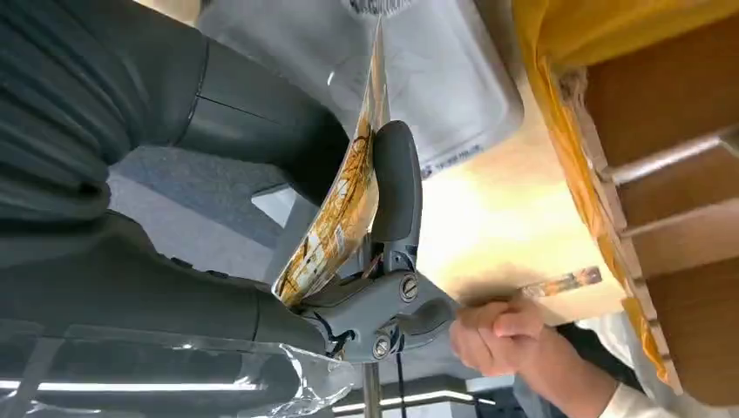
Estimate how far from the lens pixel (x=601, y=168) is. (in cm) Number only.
11.2

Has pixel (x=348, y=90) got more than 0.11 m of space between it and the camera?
Yes

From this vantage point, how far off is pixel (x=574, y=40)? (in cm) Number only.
11.1

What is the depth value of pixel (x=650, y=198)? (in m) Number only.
0.129

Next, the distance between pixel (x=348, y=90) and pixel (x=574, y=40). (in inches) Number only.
3.4

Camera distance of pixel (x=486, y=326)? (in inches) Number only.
16.0

